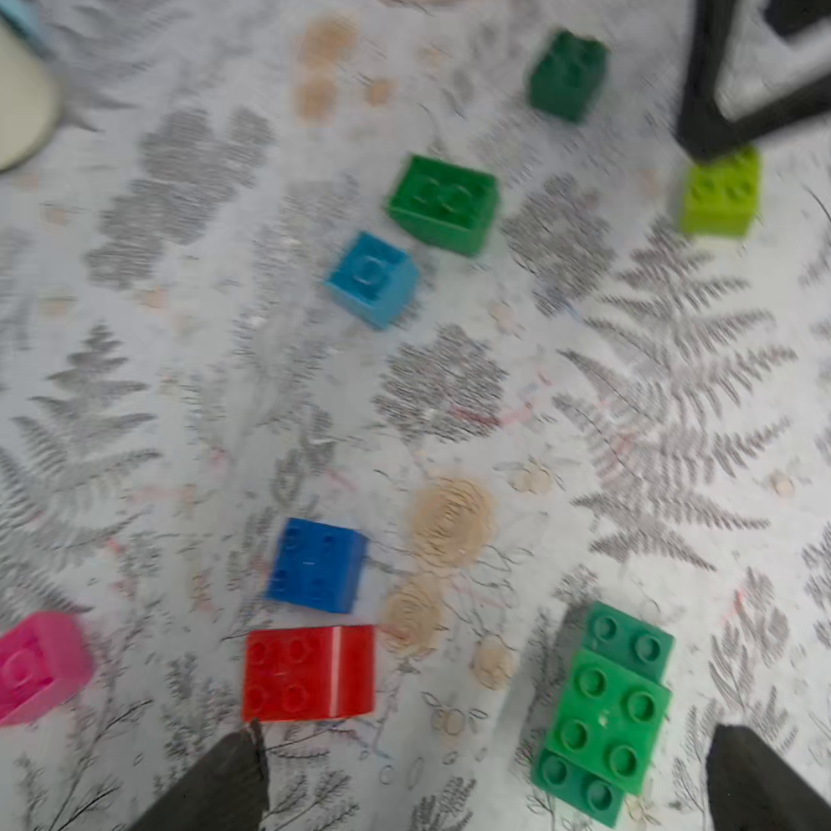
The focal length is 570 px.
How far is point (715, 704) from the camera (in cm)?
21.5
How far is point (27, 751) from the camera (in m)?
0.247
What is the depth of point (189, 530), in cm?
26.6
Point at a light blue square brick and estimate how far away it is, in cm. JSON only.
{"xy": [375, 277], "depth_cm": 27.0}
